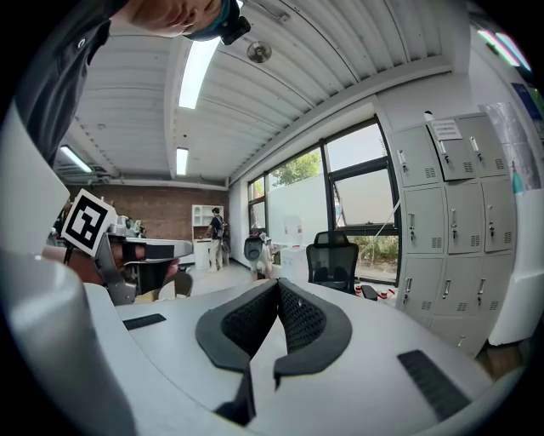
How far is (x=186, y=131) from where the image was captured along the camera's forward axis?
5.661 feet

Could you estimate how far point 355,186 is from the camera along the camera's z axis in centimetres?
160.3

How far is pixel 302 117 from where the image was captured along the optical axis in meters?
1.690

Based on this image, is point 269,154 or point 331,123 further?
point 269,154

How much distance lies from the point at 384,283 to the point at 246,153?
341.9cm

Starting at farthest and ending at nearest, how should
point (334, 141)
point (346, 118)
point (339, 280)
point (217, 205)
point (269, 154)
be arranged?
point (217, 205), point (269, 154), point (334, 141), point (346, 118), point (339, 280)

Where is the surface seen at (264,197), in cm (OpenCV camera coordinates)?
(-28.4, -48.9, 311.0)

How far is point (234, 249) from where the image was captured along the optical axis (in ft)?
13.050

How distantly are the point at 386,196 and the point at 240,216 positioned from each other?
3.324 m

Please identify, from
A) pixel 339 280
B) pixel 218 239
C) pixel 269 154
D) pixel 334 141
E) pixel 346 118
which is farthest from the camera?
pixel 218 239

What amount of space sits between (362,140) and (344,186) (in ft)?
2.354

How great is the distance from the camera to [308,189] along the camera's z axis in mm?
2150

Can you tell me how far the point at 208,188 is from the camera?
12.551 ft

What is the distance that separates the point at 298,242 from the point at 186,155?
2441 mm

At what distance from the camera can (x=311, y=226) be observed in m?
2.102

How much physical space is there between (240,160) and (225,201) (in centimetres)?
171.7

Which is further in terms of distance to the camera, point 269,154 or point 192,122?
point 269,154

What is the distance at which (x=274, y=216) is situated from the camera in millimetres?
2898

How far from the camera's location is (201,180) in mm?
3777

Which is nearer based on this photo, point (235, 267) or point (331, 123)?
point (331, 123)

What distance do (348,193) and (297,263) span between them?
1.220 metres

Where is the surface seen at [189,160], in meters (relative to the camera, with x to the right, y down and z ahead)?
(-2.136, -1.397, 2.672)

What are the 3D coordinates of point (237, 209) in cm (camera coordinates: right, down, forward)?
(-116.6, -24.1, 375.5)
